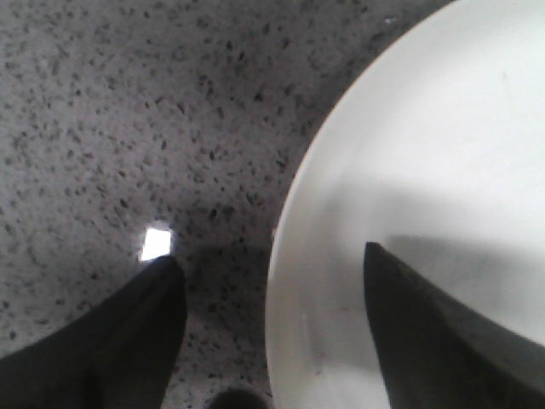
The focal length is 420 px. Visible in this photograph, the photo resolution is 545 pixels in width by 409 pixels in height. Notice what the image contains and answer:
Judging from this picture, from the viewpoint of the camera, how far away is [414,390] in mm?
89

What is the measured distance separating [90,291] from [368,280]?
84mm

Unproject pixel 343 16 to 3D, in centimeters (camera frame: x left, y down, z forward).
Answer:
(-2.1, -5.0, 12.6)

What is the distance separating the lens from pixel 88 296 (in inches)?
5.12

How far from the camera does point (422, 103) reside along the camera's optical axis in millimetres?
119

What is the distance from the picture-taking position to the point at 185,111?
0.13 meters

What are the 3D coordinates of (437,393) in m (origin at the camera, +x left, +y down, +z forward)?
(-0.031, 0.039, 0.080)

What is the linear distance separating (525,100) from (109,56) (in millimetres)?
125

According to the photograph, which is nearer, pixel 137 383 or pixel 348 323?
pixel 137 383

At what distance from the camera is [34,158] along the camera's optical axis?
0.13m

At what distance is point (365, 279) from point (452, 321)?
0.04 m

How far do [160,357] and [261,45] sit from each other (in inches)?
3.54

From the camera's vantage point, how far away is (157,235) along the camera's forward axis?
0.423 ft

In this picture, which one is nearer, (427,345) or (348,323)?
(427,345)

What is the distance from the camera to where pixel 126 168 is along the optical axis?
0.13 m

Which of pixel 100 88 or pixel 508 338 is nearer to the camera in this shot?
pixel 508 338

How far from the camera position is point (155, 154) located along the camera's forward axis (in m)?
0.13

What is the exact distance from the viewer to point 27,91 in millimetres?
129

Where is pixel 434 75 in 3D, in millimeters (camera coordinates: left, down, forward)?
(-45, -30, 116)

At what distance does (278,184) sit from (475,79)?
0.06m

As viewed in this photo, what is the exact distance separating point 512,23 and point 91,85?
12.2cm
